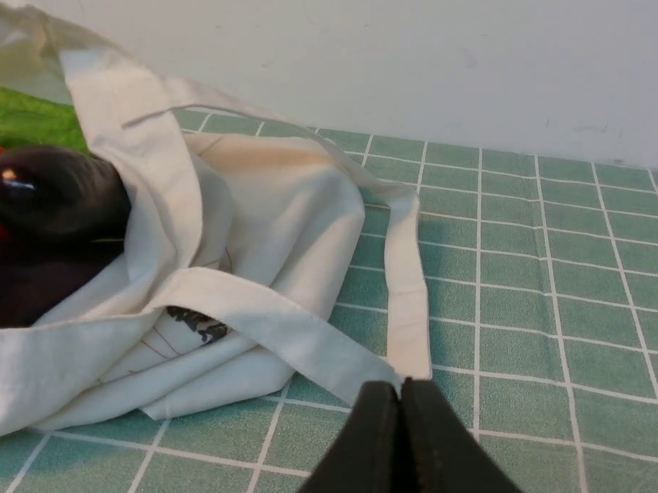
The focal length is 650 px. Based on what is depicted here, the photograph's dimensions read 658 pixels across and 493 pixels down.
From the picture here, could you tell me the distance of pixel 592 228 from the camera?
46.2cm

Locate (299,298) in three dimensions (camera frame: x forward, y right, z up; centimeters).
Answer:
(33.2, -1.5, -2.7)

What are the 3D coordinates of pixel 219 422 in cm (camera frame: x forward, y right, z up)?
(30.8, -5.1, -8.3)

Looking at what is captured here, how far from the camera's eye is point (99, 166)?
0.969ft

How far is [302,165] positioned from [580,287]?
0.19 meters

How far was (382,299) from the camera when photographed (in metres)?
0.39

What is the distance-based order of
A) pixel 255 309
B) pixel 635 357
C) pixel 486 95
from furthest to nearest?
pixel 486 95, pixel 635 357, pixel 255 309

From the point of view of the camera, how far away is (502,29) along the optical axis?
1.602 ft

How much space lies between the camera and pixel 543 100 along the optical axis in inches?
20.45

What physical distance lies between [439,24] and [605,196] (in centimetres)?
18.4

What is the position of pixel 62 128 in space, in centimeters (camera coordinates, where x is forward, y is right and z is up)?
(37.1, -14.7, 6.6)

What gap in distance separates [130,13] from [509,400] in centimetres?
41.1

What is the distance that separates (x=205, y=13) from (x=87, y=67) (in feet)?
0.62

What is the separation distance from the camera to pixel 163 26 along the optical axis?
0.53 metres

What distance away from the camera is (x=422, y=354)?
0.34m

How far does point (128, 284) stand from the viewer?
0.945ft

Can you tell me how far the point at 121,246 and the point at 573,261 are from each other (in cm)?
28.8

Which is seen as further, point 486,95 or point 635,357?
point 486,95

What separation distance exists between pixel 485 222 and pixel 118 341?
0.924 ft

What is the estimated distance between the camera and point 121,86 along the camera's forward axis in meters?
0.35

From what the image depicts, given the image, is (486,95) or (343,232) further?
(486,95)

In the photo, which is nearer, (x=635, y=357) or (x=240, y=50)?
(x=635, y=357)

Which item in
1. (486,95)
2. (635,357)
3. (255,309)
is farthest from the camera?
(486,95)
